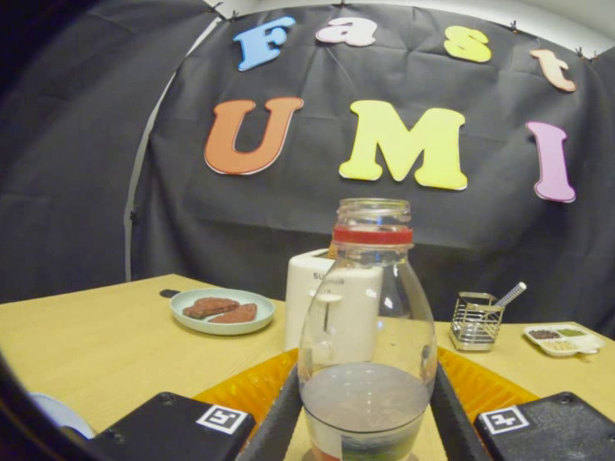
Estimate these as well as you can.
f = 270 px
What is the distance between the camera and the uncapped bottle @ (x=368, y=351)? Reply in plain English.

The camera is separated from the uncapped bottle @ (x=368, y=351) by 8.5 centimetres.

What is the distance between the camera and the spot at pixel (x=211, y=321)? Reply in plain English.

The camera is separated from the spot at pixel (x=211, y=321) by 39.4 centimetres.

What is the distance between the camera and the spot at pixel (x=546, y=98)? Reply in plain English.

The camera is separated from the spot at pixel (x=546, y=98) by 54.3 centimetres.

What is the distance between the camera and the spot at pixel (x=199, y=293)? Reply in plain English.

The camera is separated from the spot at pixel (x=199, y=293) by 51.1 centimetres.

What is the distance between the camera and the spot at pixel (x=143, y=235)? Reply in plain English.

The camera is separated from the spot at pixel (x=143, y=235) by 84.5 centimetres.

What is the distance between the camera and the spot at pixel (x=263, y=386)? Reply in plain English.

The camera is separated from the spot at pixel (x=263, y=386) by 10.0 centimetres.

